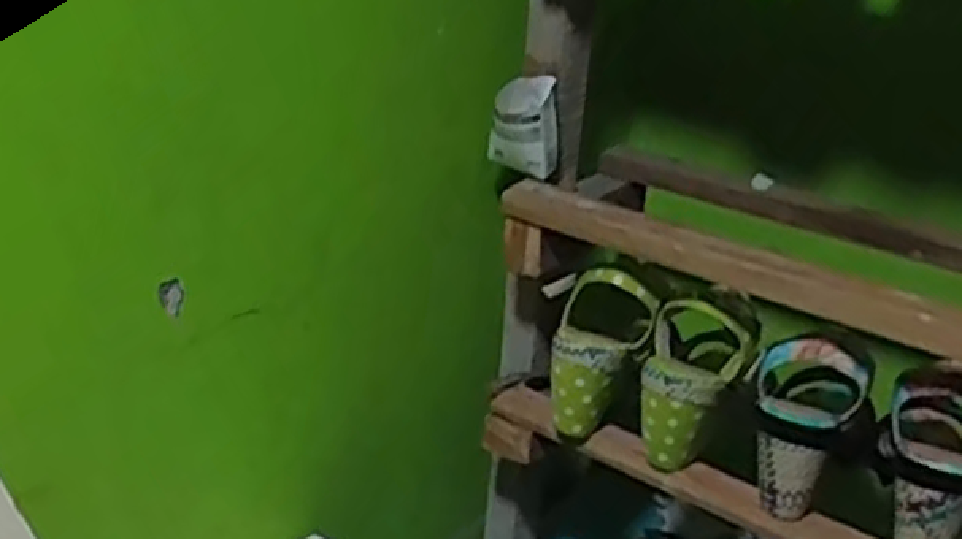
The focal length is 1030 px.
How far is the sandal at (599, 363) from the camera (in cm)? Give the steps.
Edges: (627, 273), (559, 433)
Real size ≈ 14.5 cm
Size in pixels = √((627 − 559)² + (433 − 273)²) = 174 px
Depth = focal length × real size ÷ size in pixels = 1030 × 14.5 ÷ 174 = 85.8 cm
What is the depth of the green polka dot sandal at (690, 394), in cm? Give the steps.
Edges: (730, 314), (647, 461)
Real size ≈ 13.7 cm
Size in pixels = √((730 − 647)² + (461 − 314)²) = 169 px
Depth = focal length × real size ÷ size in pixels = 1030 × 13.7 ÷ 169 = 83.5 cm
